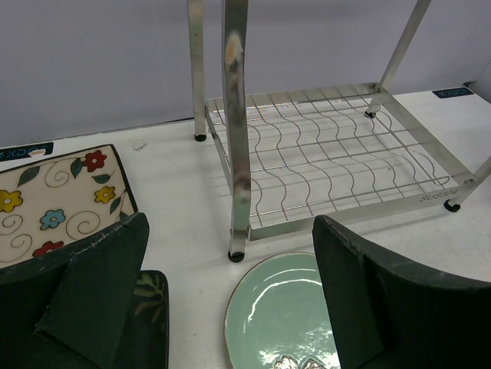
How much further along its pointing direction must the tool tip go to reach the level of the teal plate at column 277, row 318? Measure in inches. 1.1
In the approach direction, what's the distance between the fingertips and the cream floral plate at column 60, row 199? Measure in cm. 19.6
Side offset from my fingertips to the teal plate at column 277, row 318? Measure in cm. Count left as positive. -5.2
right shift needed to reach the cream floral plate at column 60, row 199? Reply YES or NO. NO.
